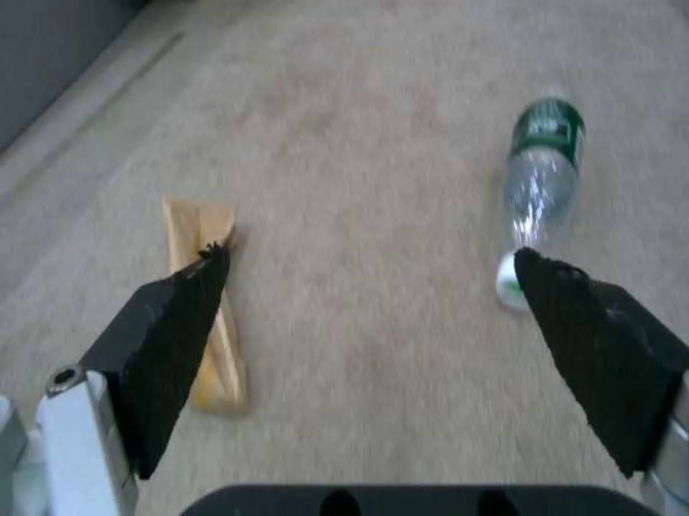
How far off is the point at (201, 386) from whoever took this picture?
27.4 centimetres

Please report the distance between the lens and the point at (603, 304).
8.4 centimetres

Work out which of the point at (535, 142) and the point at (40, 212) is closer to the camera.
the point at (535, 142)

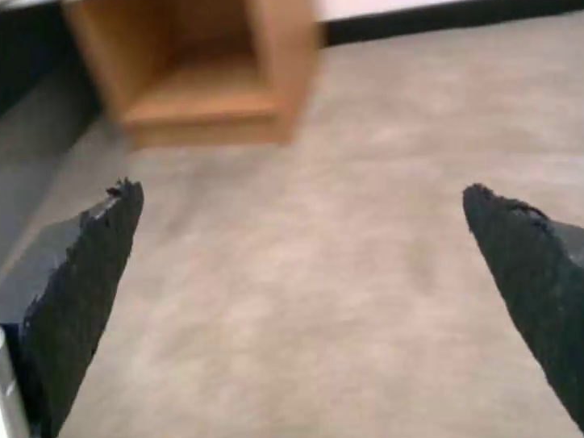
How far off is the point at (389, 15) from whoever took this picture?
91.0 centimetres

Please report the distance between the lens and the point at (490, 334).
46.6 centimetres

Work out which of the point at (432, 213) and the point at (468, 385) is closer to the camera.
the point at (468, 385)

